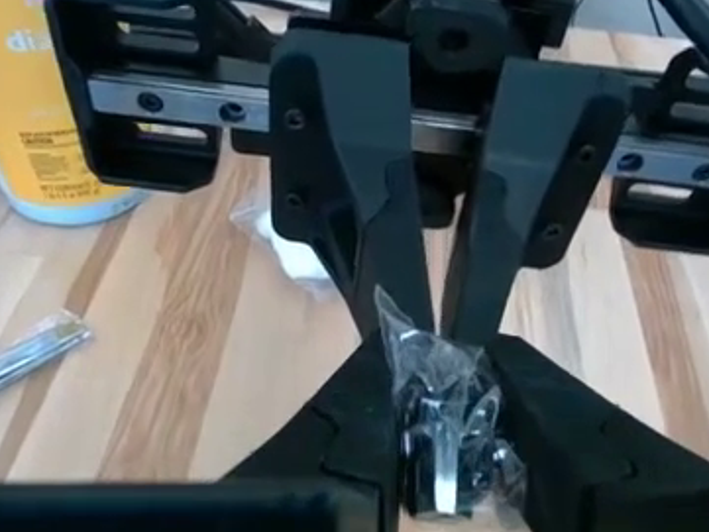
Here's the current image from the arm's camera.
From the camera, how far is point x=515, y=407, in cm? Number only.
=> 8.0
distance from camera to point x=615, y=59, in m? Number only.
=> 0.624
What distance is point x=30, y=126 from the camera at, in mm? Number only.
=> 388
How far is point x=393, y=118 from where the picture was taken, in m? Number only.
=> 0.133
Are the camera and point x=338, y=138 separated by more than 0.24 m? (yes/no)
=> No
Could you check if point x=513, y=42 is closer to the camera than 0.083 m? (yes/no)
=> No
